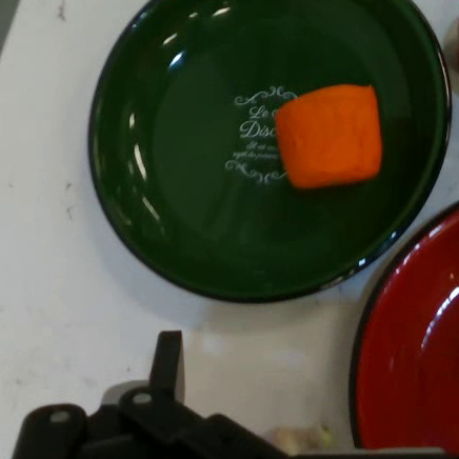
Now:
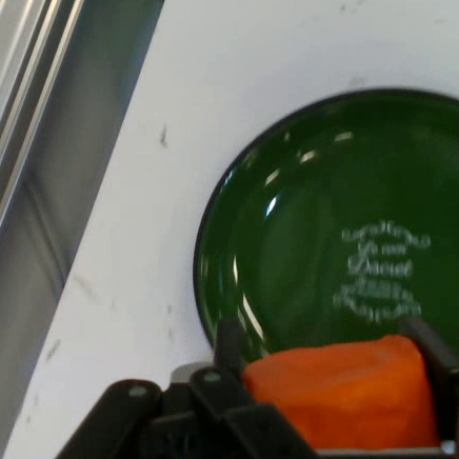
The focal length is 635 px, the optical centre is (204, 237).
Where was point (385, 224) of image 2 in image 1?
[276, 90]
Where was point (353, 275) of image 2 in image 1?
[243, 139]
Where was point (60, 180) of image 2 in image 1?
out of view
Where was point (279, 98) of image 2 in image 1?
out of view
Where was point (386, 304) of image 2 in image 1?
[276, 166]
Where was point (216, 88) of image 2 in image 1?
out of view
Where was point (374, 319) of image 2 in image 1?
[263, 181]
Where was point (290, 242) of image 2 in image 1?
[184, 112]
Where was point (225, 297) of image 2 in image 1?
[121, 166]
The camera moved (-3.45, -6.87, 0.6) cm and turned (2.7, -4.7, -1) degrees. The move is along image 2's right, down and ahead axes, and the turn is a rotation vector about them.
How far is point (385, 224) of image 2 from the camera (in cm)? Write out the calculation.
Match in image 1: (276, 90)
Lens distortion: small
With the camera's turn undone = (276, 90) rotated by (-2.7, 4.7, 1) degrees = (331, 121)
Disparity in y = 121 - 224 = -103 px
Pixels from centre = 121 - 237 = -116 px
Depth = (focal length * move down - pixels from centre * move ahead) / disparity = (635 * (-6.87) - (-116) * 0.6) / (-103) = (-4362.45 - (-69.6)) / (-103) = -4292.85 / (-103) = 41.7 cm
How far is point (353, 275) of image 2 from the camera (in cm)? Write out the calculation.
Match in image 1: (243, 139)
Lens distortion: small
With the camera's turn undone = (243, 139) rotated by (-2.7, 4.7, 1) degrees = (297, 170)
Disparity in y = 170 - 275 = -105 px
Pixels from centre = 170 - 237 = -67 px
Depth = (focal length * move down - pixels from centre * move ahead) / disparity = (635 * (-6.87) - (-67) * 0.6) / (-105) = (-4362.45 - (-40.2)) / (-105) = -4322.25 / (-105) = 41.2 cm
